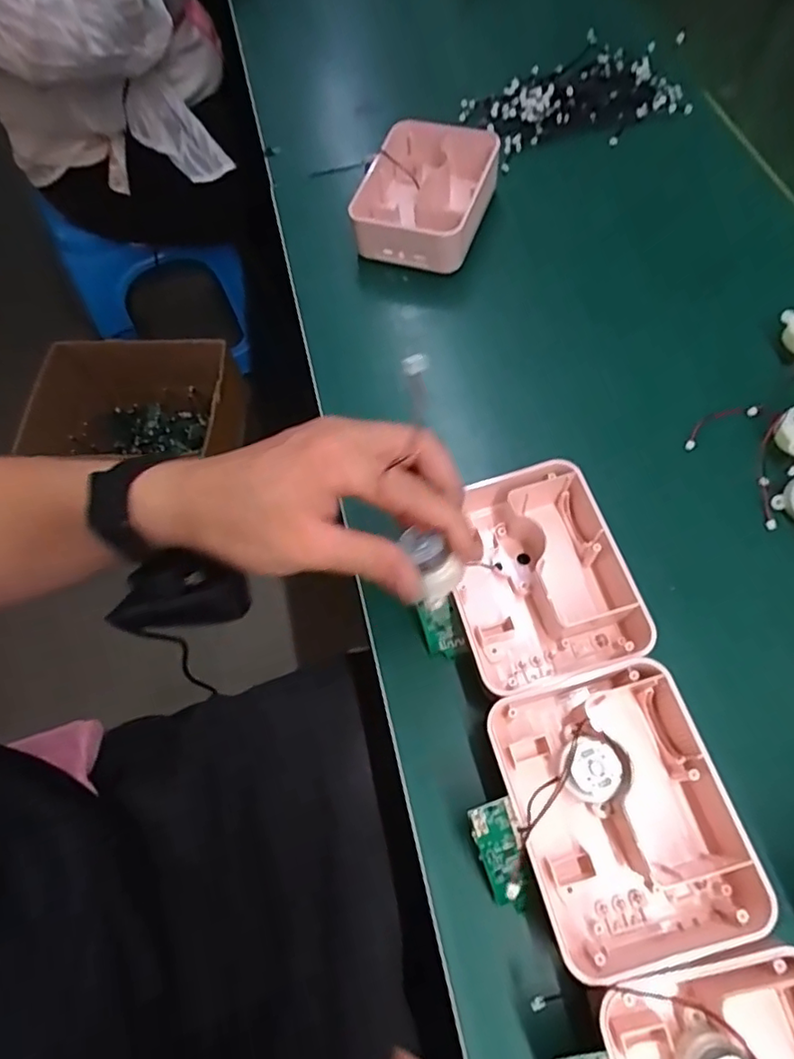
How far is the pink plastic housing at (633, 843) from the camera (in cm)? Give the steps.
Edge pixels: (586, 680), (683, 965)
True size ~ 15.3 cm
Size in the image = sqrt((683 - 586)**2 + (965 - 680)**2) = 301 px
Focal length ~ 580 px
Depth = focal length * true size / size in the image = 580 * 15.3 / 301 = 29.5 cm
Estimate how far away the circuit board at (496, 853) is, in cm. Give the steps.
Edge pixels: (487, 802), (519, 911)
True size ~ 5.7 cm
Size in the image = sqrt((519 - 487)**2 + (911 - 802)**2) = 114 px
Depth = focal length * true size / size in the image = 580 * 5.7 / 114 = 29.0 cm
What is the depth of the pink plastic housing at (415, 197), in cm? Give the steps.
Edge pixels: (441, 123), (410, 268)
True size ~ 13.0 cm
Size in the image = sqrt((441 - 410)**2 + (268 - 123)**2) = 148 px
Depth = focal length * true size / size in the image = 580 * 13.0 / 148 = 50.9 cm
